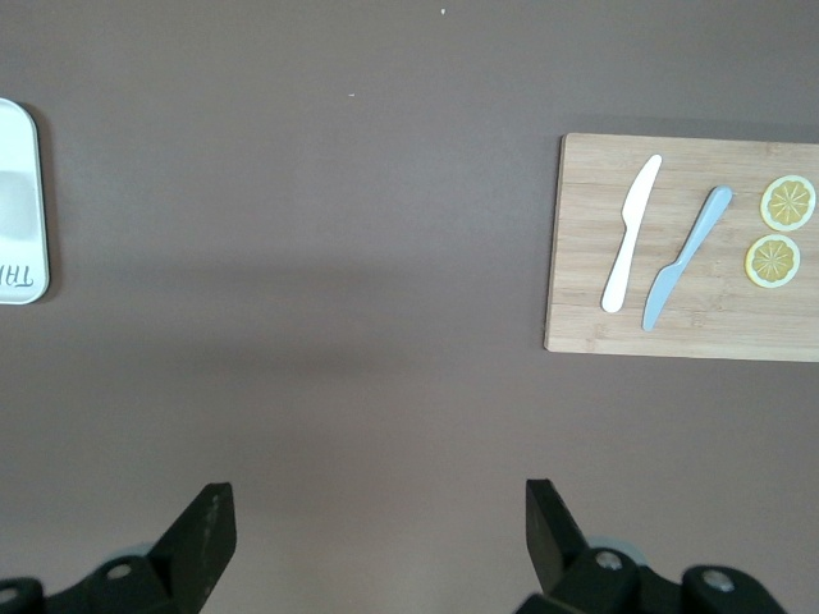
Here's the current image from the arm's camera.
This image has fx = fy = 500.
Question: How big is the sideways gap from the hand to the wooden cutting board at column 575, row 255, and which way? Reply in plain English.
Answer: For the fingers to line up with the wooden cutting board at column 575, row 255, the hand should shift 19.3 cm right.

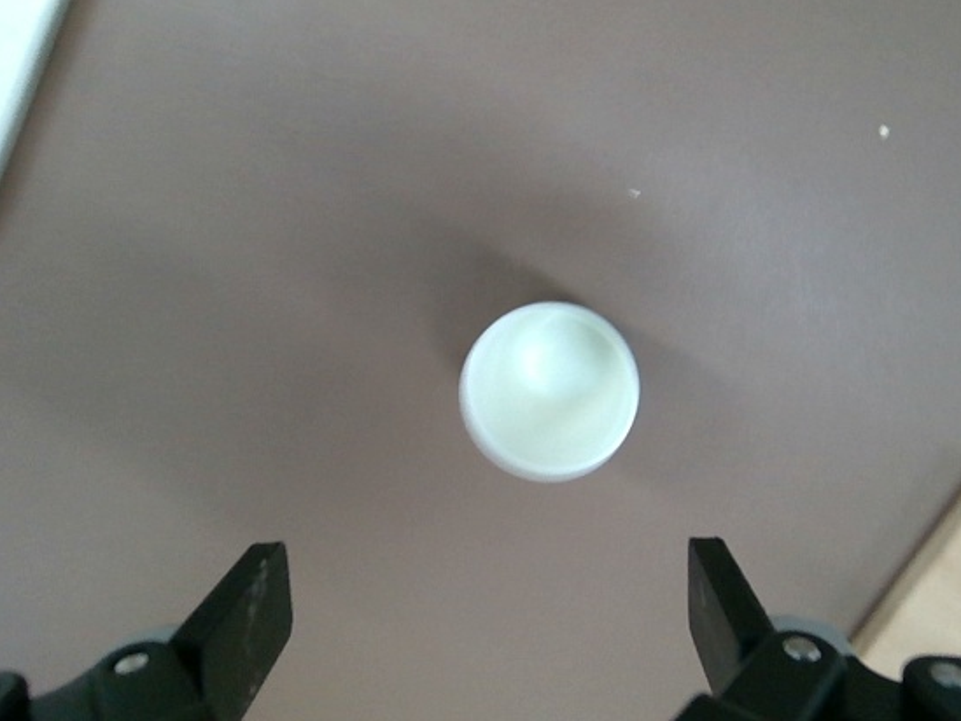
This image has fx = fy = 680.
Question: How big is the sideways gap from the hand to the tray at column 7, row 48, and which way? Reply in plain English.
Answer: For the fingers to line up with the tray at column 7, row 48, the hand should shift 29.4 cm left.

